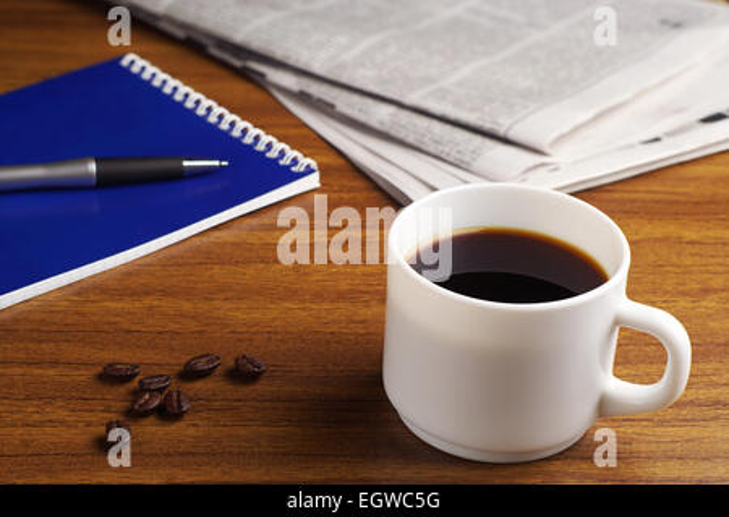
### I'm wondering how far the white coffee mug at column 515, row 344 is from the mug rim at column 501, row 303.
15 millimeters.

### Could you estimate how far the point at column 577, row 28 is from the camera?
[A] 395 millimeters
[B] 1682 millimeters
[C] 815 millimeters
C

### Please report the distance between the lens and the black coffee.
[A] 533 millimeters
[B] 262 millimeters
A

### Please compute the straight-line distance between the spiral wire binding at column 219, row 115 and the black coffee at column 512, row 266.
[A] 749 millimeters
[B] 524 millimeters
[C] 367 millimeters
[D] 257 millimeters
D

